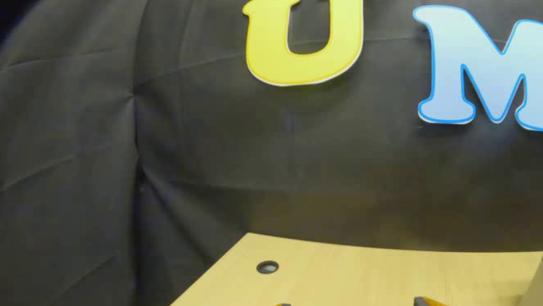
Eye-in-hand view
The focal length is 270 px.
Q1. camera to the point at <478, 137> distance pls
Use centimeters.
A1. Approximately 43.4 cm.

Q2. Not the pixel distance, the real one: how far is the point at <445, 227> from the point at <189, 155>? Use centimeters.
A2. Approximately 74.6 cm.

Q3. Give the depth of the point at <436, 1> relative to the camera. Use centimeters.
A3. Approximately 43.3 cm.

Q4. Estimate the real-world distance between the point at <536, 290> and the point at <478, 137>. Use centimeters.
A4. Approximately 38.8 cm.

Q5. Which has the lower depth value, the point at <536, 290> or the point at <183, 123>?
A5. The point at <536, 290>.

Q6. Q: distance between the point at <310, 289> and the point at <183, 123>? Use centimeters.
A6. Approximately 63.6 cm.

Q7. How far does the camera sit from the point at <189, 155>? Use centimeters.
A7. Approximately 78.2 cm.

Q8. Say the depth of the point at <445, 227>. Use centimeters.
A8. Approximately 48.5 cm.

